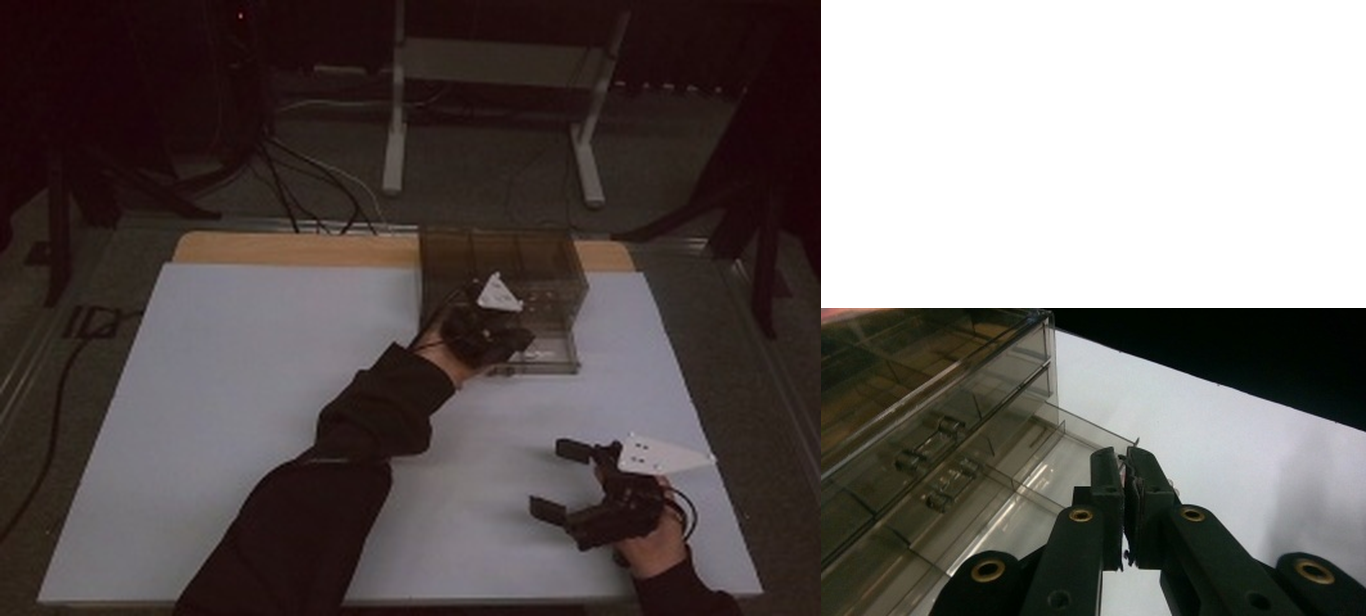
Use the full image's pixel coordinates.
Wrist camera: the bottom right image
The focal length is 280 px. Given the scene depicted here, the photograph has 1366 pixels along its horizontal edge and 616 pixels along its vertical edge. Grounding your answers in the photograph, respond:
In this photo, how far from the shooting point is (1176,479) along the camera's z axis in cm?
23.5

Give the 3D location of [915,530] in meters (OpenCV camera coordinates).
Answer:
(-0.095, 0.037, 0.148)

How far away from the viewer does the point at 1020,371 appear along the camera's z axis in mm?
185

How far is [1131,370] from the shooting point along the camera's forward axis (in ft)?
1.08

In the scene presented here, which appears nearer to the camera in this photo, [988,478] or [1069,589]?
[1069,589]

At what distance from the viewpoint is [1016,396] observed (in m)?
0.19

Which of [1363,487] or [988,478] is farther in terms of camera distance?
[1363,487]

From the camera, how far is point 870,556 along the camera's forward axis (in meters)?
0.13

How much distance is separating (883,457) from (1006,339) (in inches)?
3.73

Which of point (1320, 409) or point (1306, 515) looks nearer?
point (1306, 515)

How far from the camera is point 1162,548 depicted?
80 mm

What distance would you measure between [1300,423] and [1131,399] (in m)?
0.18

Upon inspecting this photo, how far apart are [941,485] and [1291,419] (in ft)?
1.08

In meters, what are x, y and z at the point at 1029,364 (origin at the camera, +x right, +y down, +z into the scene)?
(-0.044, -0.067, 0.191)

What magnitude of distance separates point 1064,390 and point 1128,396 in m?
0.07

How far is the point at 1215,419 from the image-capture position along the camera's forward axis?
0.28m

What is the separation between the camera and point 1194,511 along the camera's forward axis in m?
0.08
